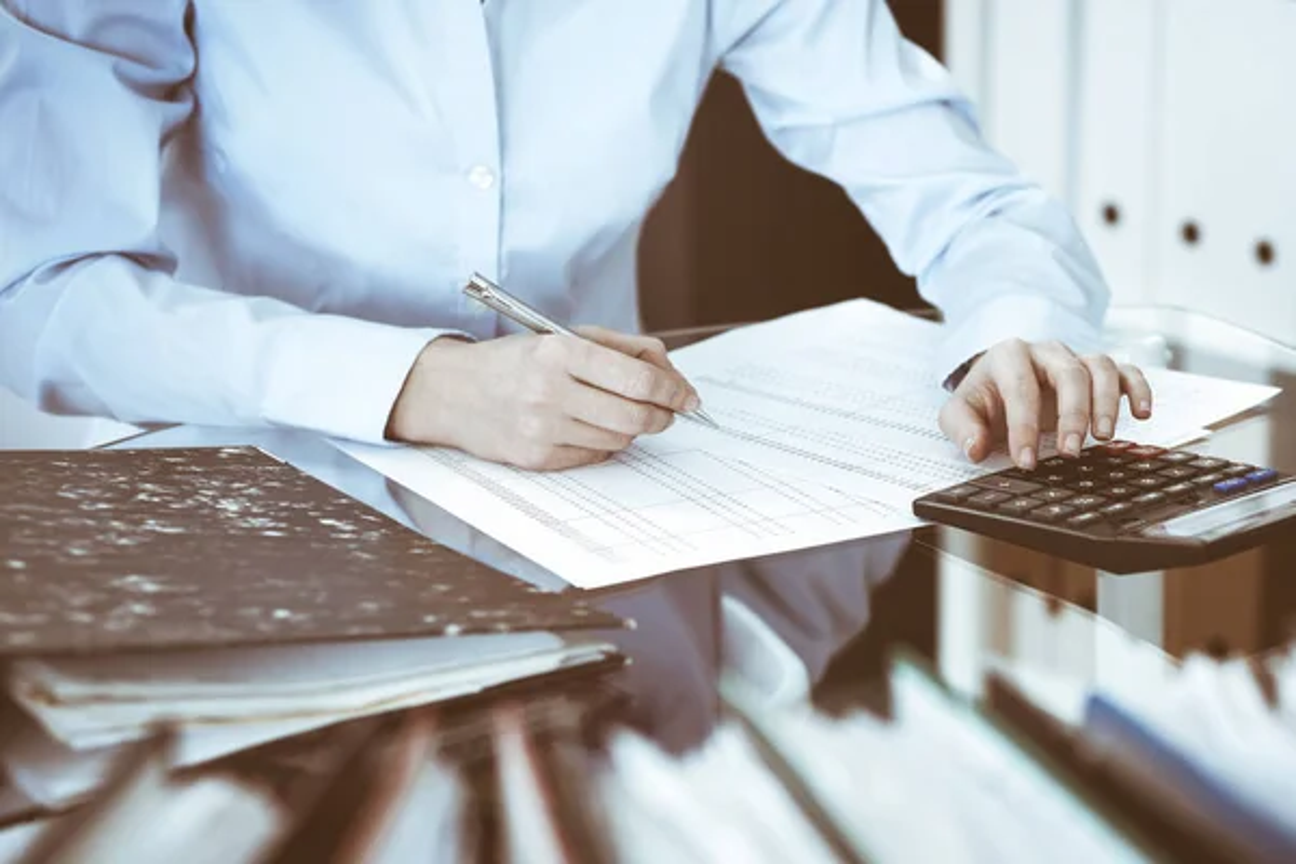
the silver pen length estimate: 128 mm
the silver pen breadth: 9 mm
